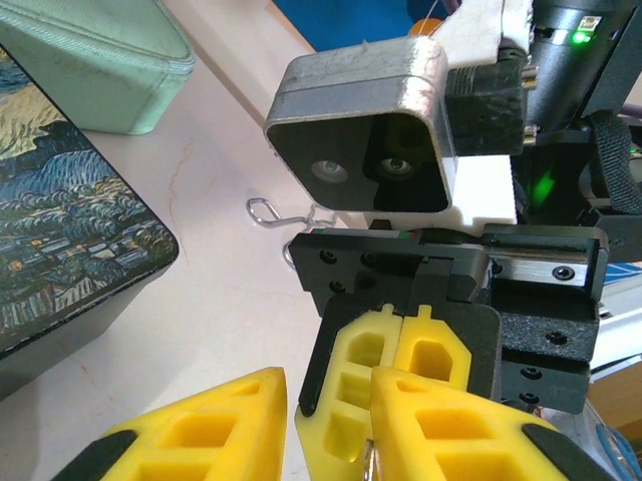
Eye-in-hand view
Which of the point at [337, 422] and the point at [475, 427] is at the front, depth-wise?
The point at [475, 427]

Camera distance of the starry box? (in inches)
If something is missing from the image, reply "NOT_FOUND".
About 6.5 in

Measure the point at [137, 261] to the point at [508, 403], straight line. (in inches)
About 6.7 in

